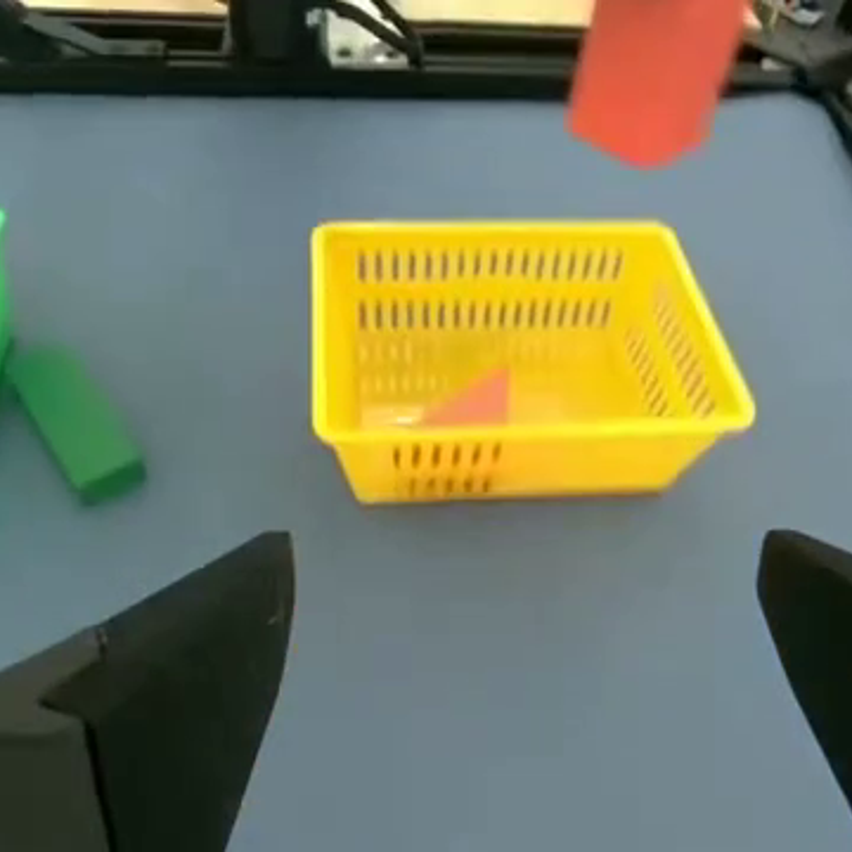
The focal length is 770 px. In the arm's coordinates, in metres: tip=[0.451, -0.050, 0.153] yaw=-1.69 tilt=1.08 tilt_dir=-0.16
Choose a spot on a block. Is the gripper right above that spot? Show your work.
Block: pixel (88, 441)
Spot straight below the gripper: (449, 840)
Gap right in the picture ≈ -0.135 m
Gap up in the picture ≈ 0.126 m
Picture right, in the arm's axes = (cos(yaw), sin(yaw)) = (cos(-1.69), sin(-1.69)) = (-0.119, -0.993)
Picture up, in the arm's axes = (-sin(yaw), cos(yaw)) = (0.993, -0.119)
Move = gap right × picture right + gap up × picture up = -0.135 × (-0.119, -0.993) + 0.126 × (0.993, -0.119) = (0.141, 0.119) m
New position = tip + move = (0.451, -0.050) + (0.141, 0.119) = (0.592, 0.069) m
Distance to move = √(0.141² + 0.119²) = 0.185 m
Lined up (within 0.02 m)? 0.185 ≥ 0.02, so no
